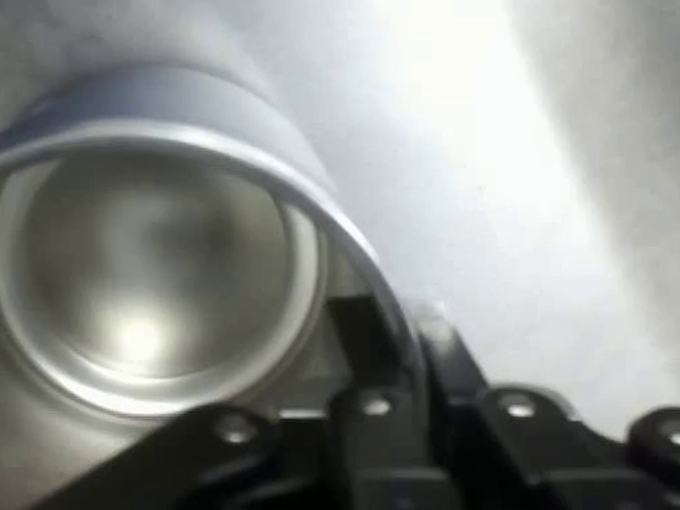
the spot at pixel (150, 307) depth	9 inches.
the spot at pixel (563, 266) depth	10 inches.
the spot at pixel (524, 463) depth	5 inches.
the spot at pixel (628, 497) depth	4 inches.
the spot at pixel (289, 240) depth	9 inches.
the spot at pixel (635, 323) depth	10 inches.
